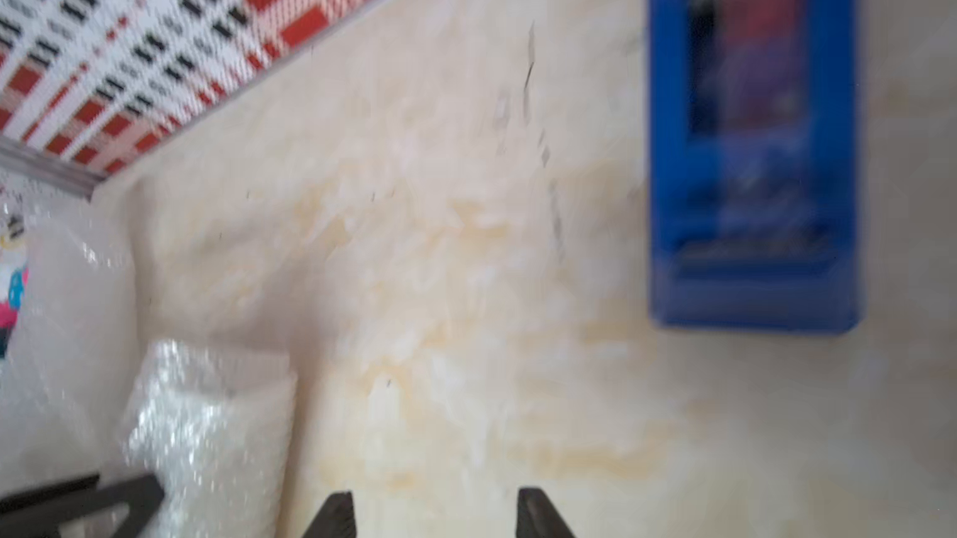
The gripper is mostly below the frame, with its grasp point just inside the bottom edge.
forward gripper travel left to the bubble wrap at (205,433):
4.0 inches
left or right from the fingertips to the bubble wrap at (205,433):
Left
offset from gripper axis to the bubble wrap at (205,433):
Left: 4.7 inches, down: 2.9 inches
